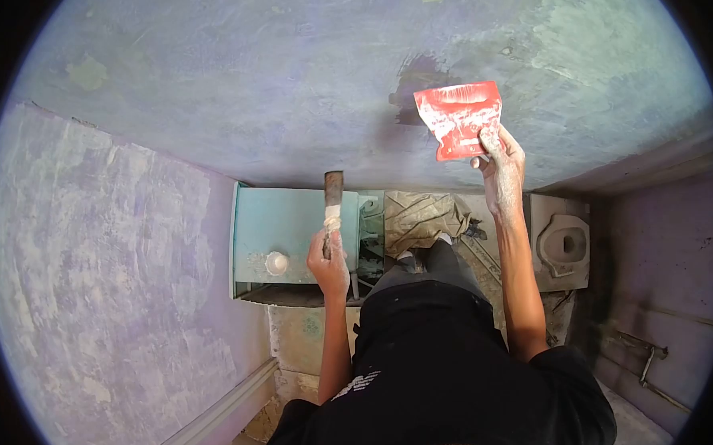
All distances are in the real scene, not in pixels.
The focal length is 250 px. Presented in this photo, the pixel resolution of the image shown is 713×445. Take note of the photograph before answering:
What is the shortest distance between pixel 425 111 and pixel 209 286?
1146mm

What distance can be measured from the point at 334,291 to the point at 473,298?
11.71 inches

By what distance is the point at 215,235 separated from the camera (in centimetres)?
106.9

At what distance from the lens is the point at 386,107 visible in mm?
525

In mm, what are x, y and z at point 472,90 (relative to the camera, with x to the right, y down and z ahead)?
(164, -191, 284)

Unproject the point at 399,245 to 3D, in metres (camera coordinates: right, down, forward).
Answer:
(0.254, 0.136, 1.420)

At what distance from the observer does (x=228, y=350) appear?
41.58 inches

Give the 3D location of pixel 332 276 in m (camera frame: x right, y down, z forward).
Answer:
(-0.042, 0.094, 0.418)

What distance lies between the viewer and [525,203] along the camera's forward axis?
1.273 metres

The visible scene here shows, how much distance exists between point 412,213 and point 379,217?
203mm

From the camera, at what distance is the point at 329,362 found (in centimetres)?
41.1

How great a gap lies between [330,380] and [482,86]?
0.569m

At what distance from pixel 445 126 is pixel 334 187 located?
0.661 feet

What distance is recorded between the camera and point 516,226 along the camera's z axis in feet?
0.955

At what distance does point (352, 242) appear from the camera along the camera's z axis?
40.46 inches

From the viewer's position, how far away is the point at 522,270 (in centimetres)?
30.3

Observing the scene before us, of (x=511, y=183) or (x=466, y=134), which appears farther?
(x=466, y=134)

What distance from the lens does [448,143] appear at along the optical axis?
0.317 metres

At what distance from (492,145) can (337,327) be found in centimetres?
39.9
